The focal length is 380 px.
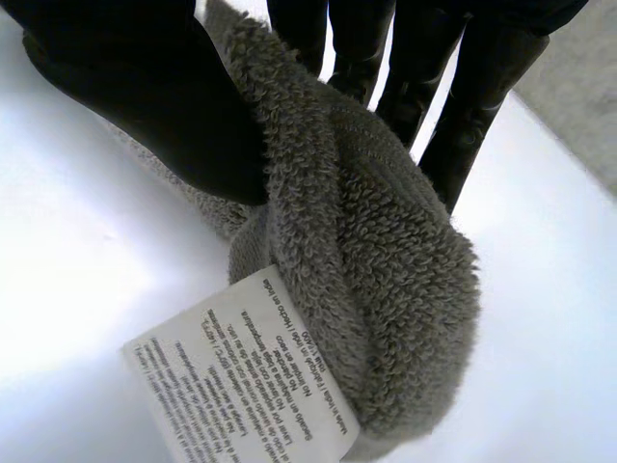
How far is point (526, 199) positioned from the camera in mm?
483

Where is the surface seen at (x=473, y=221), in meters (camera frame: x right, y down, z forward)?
(0.197, -0.008, 0.441)

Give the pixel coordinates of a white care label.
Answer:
(241,386)

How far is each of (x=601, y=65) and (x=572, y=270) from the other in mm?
287

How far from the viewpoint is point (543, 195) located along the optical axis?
49.5 cm

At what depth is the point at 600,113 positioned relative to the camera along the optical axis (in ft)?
1.712

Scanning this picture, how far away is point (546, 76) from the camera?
0.558 metres

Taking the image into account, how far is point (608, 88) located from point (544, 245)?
247 millimetres

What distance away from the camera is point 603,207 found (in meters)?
0.519

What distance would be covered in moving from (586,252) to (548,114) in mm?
226

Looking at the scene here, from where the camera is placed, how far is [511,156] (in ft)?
1.677

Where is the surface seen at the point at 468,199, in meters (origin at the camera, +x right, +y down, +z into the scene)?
(0.196, -0.035, 0.455)

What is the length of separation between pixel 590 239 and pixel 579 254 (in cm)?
3.6

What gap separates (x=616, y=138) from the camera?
517 millimetres

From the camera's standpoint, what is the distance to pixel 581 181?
53.2 cm
